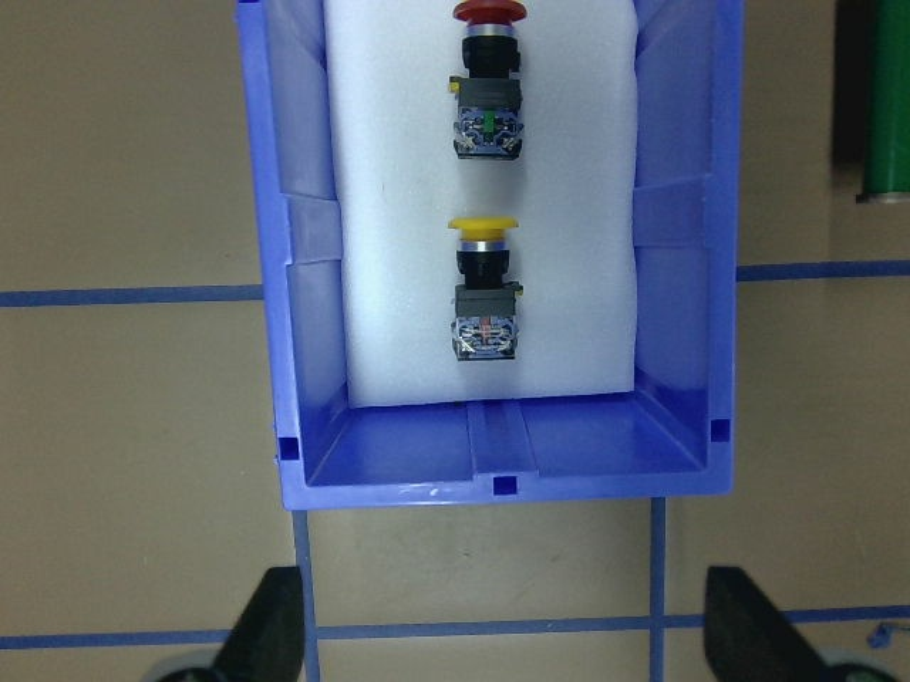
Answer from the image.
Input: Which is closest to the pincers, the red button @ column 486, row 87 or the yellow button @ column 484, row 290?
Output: The yellow button
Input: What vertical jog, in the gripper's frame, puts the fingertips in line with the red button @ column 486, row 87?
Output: Up by 16.8 cm
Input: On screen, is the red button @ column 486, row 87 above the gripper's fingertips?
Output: Yes
